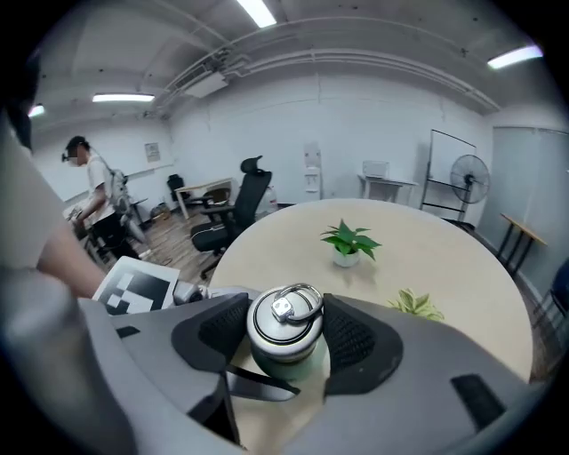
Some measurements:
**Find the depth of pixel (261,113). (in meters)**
2.10

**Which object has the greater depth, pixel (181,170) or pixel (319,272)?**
pixel (181,170)

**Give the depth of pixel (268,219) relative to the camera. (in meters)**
0.57

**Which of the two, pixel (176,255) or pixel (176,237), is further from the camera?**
pixel (176,237)

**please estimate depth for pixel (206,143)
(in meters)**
2.69

